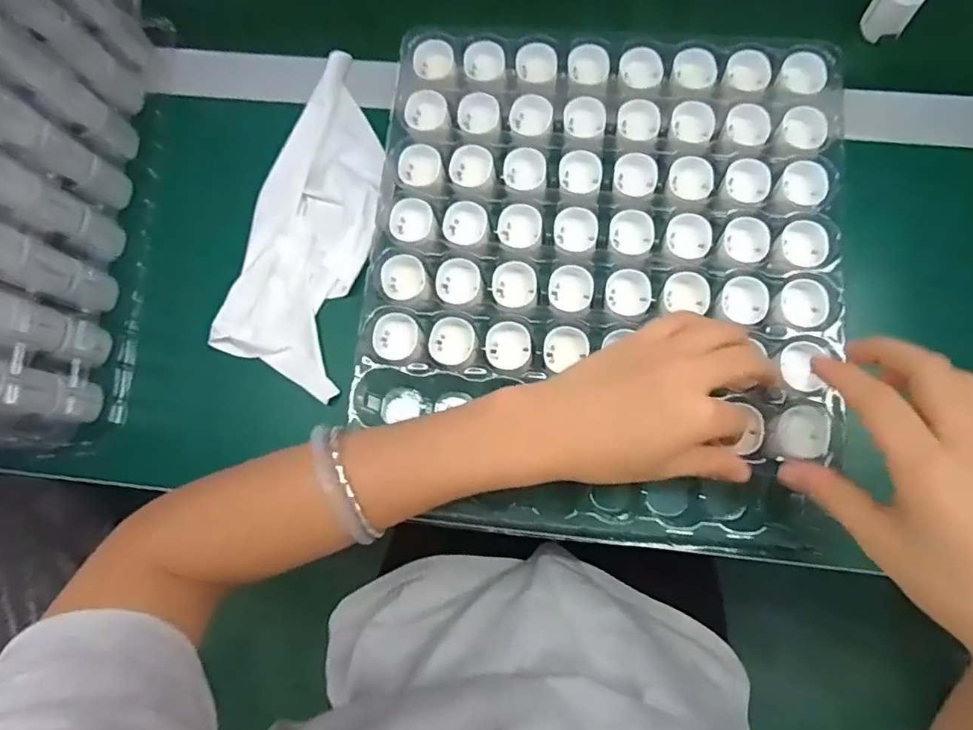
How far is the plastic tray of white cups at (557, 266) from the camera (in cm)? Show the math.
Endpoints: (593, 36), (593, 539)
True size ≈ 32.7 cm
Size in the image = 539 - 36 = 503 px
Focal length ≈ 560 px
Distance from the camera = focal length · true size / size in the image = 560 · 32.7 / 503 = 36.4 cm
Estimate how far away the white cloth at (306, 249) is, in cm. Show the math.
Endpoints: (349, 55), (237, 357)
True size ≈ 23.2 cm
Size in the image = √((349 - 237)² + (357 - 55)²) = 322 px
Distance from the camera = focal length · true size / size in the image = 560 · 23.2 / 322 = 40.3 cm
